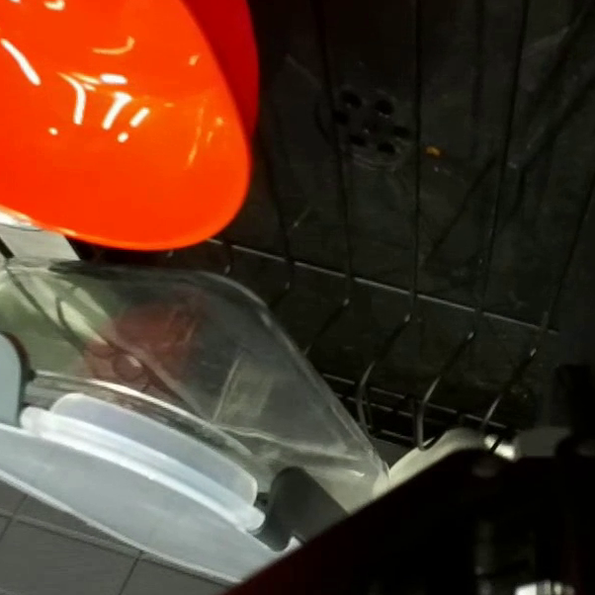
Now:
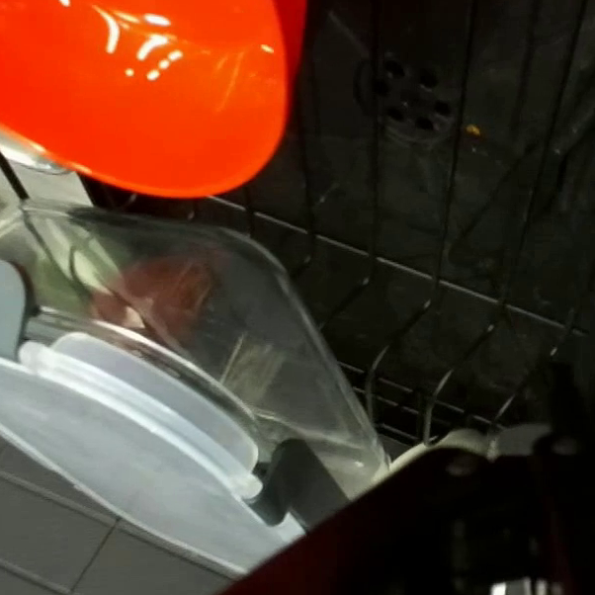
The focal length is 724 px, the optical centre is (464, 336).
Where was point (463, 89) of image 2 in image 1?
[418, 114]
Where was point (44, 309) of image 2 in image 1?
[40, 373]
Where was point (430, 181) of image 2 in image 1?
[398, 202]
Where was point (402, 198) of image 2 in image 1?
[374, 221]
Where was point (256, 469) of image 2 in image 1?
[257, 501]
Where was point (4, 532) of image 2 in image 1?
[36, 574]
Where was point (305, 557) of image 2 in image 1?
on the gripper
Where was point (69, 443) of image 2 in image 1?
[81, 490]
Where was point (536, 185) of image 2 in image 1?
[498, 197]
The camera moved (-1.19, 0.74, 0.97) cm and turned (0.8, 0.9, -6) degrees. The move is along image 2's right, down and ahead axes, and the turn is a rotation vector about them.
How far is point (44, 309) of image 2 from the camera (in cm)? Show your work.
Match in image 1: (40, 373)
Lens distortion: small
With the camera's turn undone = (40, 373) rotated by (-0.8, -0.9, 6) degrees = (22, 338)
Parallax in y = 338 - 309 = 29 px
Pixels from centre = 338 - 336 = 2 px
Depth = (focal length * move down - pixels from centre * move ahead) / parallax = (724 * 0.74 - 2 * 0.97) / 29 = (535.76 - 1.94) / 29 = 533.82 / 29 = 18.4 cm
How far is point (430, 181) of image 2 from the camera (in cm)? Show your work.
Match in image 1: (398, 202)
Lens distortion: small
With the camera's turn undone = (398, 202) rotated by (-0.8, -0.9, 6) degrees = (401, 205)
Parallax in x = 401 - 430 = -29 px
Pixels from centre = 401 - 464 = -63 px
Depth = (focal length * move right - pixels from centre * move ahead) / parallax = (724 * (-1.19) - (-63) * 0.97) / (-29) = (-861.56 - (-61.11)) / (-29) = -800.45 / (-29) = 27.6 cm
